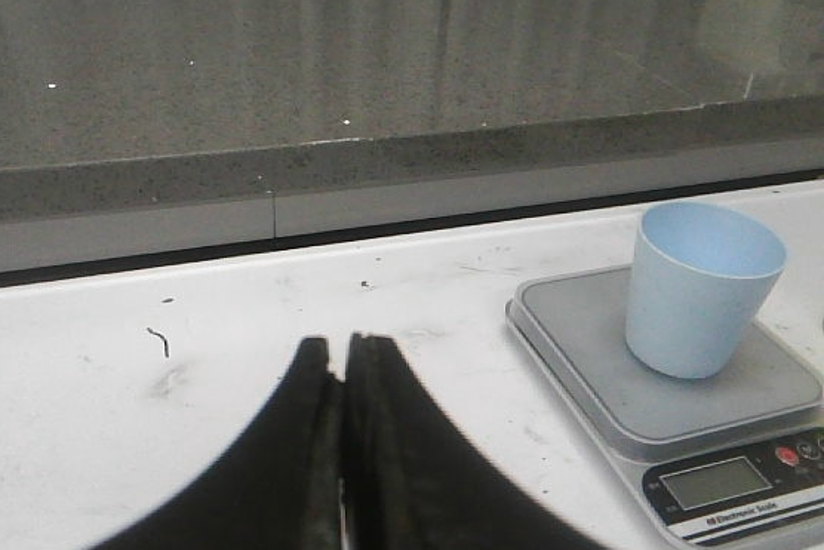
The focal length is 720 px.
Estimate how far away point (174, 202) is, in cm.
54.2
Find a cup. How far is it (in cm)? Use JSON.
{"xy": [683, 285], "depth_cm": 37.9}
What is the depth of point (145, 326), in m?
0.505
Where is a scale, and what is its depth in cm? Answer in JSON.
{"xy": [716, 455], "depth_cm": 39.4}
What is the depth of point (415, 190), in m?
0.599
